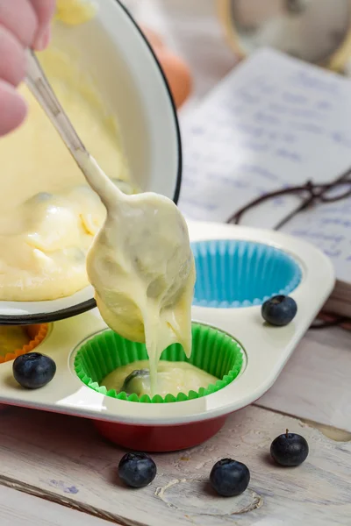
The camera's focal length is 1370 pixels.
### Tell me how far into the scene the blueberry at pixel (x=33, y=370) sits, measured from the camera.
53.8 cm

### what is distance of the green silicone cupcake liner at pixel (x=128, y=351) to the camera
60.1 cm

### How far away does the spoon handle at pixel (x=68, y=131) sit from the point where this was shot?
52.4 cm

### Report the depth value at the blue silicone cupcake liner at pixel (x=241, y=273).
66.1 cm

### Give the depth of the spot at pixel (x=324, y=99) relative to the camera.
83.4 cm

